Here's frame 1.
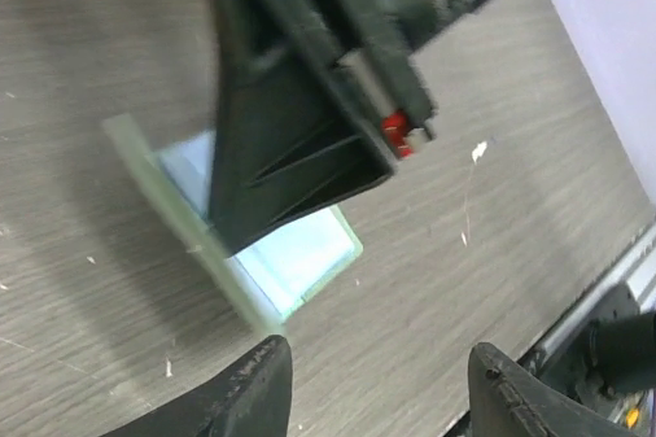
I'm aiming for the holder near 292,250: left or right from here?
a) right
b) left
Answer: b
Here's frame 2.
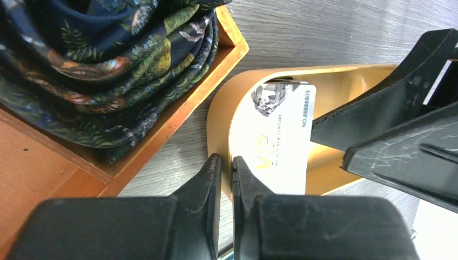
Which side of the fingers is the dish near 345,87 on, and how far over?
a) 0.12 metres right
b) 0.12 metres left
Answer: a
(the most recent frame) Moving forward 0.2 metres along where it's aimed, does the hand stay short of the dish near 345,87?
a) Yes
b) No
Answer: b
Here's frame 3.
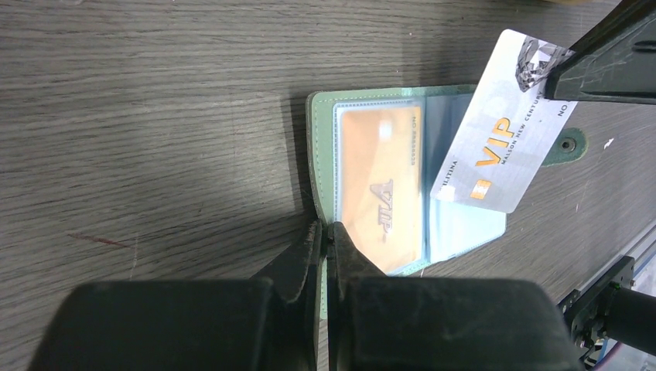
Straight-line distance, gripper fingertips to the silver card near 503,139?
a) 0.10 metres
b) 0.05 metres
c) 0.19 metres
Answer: a
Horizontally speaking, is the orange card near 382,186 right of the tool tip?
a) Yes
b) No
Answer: a
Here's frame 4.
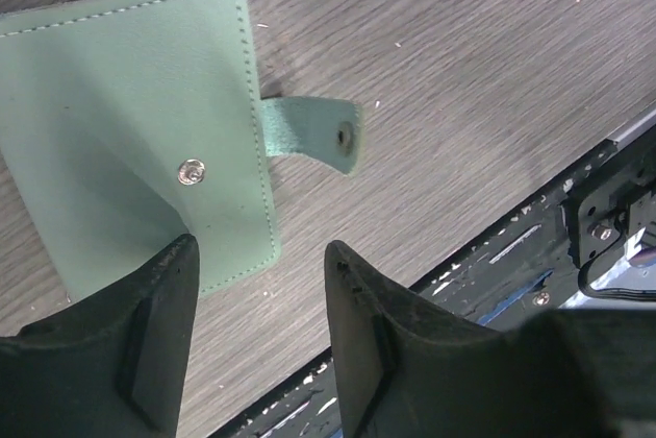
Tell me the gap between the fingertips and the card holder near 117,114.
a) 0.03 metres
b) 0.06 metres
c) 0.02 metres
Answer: b
